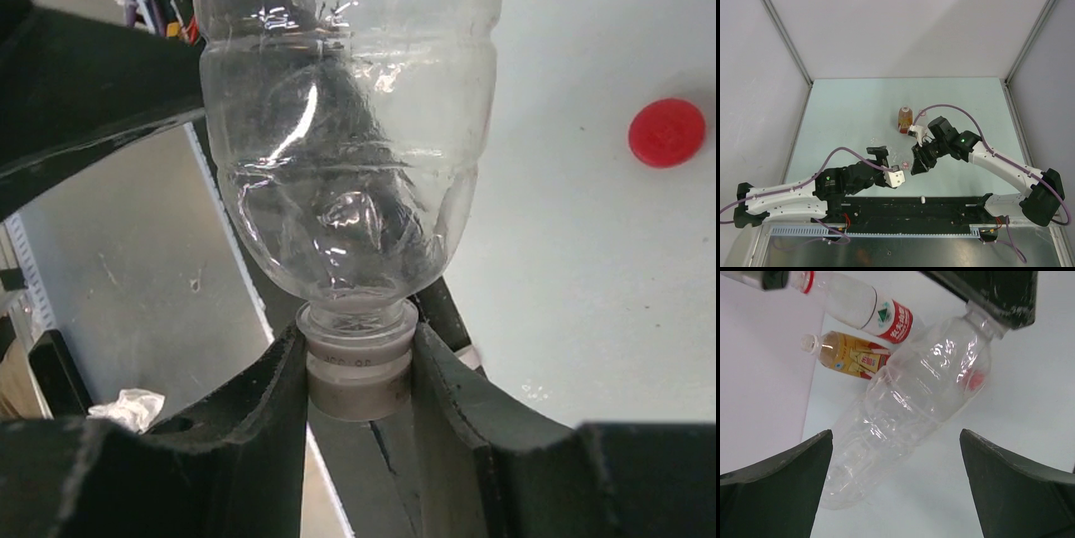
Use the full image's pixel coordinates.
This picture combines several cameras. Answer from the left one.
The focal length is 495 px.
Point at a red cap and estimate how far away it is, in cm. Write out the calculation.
Location: (666, 132)
Edge pixels: (643, 108), (692, 157)
Span in pixels = √((692 - 643)² + (157 - 108)²) = 69 px
Actual span ≈ 3.2 cm
Depth = focal length × actual span / span in pixels = 495 × 3.2 / 69 = 23.0 cm
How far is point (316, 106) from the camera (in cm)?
10.4
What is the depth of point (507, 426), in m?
0.072
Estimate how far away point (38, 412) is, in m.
0.729
